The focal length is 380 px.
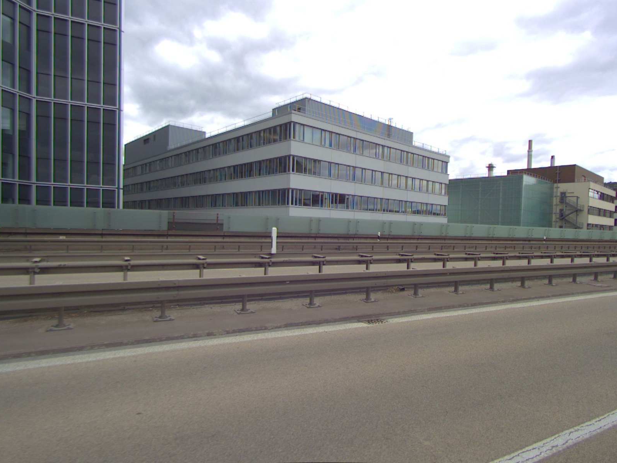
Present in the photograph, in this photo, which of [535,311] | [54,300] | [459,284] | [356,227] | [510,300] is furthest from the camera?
[356,227]

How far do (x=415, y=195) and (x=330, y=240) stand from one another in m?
40.0

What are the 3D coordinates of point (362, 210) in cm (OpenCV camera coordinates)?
(755, -274, 5218)

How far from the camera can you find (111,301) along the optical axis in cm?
546

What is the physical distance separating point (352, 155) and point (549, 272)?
4021 cm

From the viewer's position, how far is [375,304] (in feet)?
24.2

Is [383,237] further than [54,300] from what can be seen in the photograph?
Yes

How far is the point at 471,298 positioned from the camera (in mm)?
8330

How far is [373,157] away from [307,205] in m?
13.9

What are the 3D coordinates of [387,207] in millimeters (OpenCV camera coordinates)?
(11749, -3365, 55864)

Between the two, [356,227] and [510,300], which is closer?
[510,300]

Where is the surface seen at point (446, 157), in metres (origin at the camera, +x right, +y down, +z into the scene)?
(24.47, -12.61, 66.21)

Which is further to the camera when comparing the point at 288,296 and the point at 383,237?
the point at 383,237

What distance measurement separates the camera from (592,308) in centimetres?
769

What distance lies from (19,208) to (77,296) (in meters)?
8.16

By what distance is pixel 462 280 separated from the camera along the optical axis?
33.5 ft

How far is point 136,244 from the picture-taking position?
66.0ft

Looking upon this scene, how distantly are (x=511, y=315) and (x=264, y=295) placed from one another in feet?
15.5

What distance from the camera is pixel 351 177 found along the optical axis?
50.7 m

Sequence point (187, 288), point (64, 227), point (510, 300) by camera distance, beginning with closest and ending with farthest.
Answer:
point (187, 288)
point (510, 300)
point (64, 227)

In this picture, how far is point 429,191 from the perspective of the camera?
207ft

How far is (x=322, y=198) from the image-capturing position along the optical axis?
1867 inches

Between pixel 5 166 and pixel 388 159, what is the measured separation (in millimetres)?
49684
